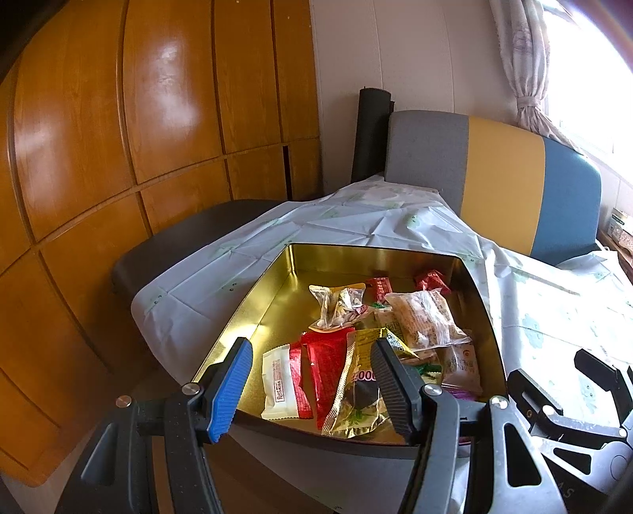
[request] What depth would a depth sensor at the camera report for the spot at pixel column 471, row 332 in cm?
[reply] 24.4 cm
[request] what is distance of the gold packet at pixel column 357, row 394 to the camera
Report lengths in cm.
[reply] 17.9 cm
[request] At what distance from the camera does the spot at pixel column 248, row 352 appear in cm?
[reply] 10.6 cm
